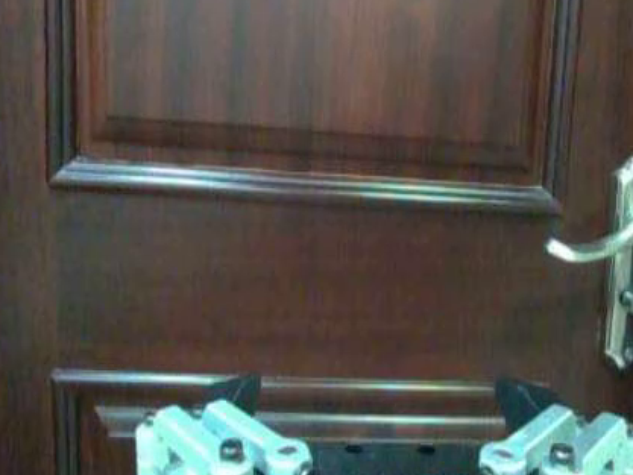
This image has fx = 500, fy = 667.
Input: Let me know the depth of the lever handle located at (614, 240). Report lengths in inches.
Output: 15.0 inches
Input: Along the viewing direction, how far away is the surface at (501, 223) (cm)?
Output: 41.0 centimeters
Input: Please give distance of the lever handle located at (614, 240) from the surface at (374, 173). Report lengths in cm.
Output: 19.9 centimeters
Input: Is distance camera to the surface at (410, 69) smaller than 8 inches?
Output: no
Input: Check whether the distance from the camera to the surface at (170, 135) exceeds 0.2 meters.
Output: yes
